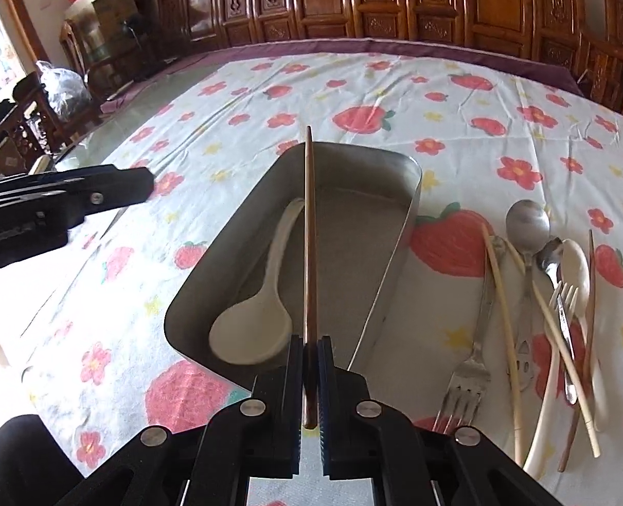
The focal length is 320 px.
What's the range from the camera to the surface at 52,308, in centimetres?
approx. 28.5 centimeters

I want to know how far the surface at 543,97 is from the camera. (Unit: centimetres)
approx. 39.9 centimeters

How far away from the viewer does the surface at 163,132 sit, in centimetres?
approx. 49.8 centimeters

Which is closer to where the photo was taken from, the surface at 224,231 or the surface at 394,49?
the surface at 224,231

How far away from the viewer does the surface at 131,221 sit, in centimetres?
approx. 34.7 centimeters

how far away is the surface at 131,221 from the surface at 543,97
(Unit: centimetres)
approx. 67.9 centimeters

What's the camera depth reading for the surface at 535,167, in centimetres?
approx. 29.0 centimeters

